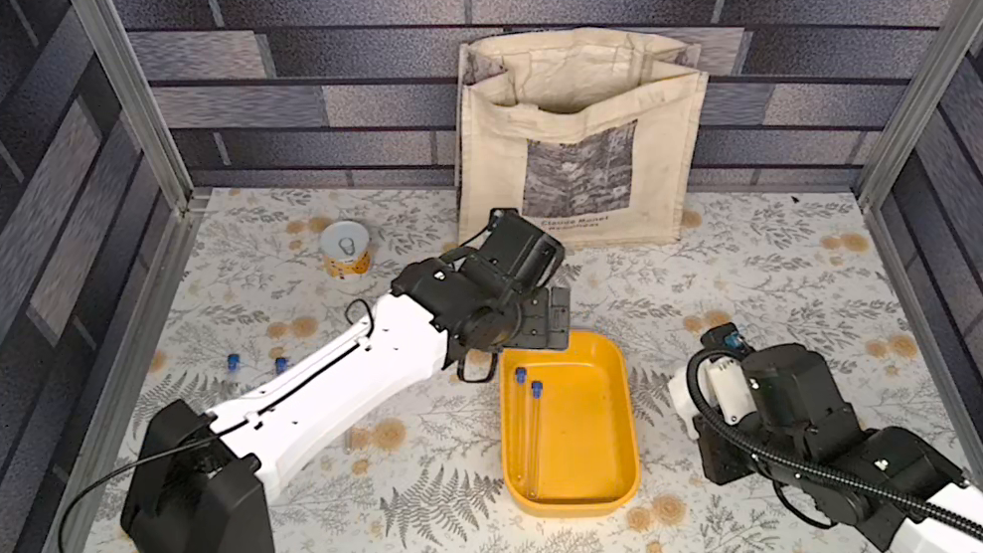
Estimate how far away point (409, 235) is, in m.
1.177
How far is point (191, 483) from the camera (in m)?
0.506
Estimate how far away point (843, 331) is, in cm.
105.9
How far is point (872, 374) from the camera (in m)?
1.015
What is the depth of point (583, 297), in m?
1.098
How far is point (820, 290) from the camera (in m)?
1.107
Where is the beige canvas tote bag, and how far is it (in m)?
(576, 137), 0.950 m
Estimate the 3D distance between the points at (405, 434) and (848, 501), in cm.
57.0
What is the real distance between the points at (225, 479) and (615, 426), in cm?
61.2
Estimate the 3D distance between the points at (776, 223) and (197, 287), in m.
0.938
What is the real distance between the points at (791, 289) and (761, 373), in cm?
55.3
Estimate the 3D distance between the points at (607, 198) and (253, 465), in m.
0.731
